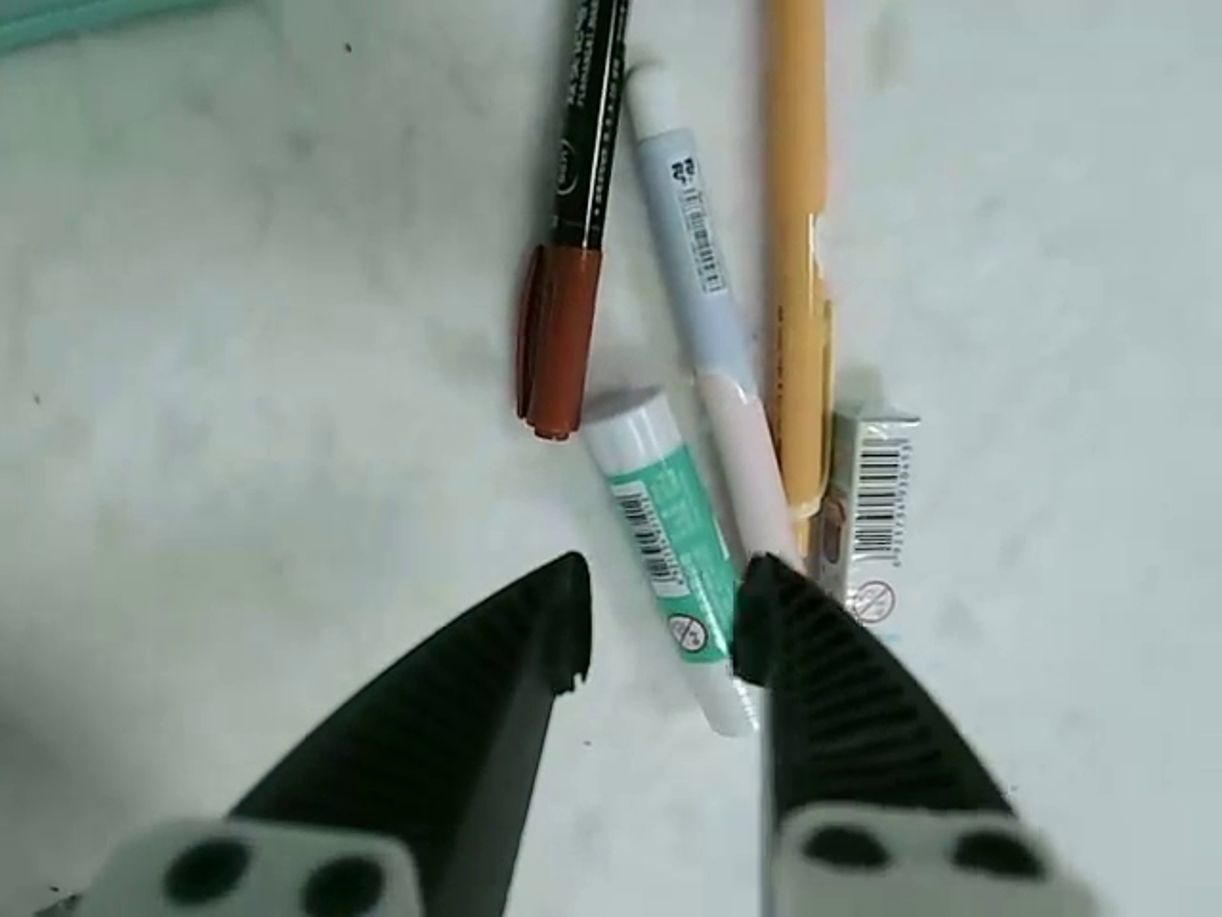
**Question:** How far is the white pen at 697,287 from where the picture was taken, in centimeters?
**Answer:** 18.7 cm.

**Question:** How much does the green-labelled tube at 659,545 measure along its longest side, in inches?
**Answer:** 3.3 in or so.

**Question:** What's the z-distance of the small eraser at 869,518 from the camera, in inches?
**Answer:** I'd estimate 7.7 in.

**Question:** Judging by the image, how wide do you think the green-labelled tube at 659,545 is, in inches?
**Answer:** The green-labelled tube at 659,545: about 0.7 in.

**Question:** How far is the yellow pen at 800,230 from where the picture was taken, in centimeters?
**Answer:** Approximately 19.0 cm.

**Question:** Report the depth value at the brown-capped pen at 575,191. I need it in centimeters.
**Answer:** Maybe 17.6 cm.

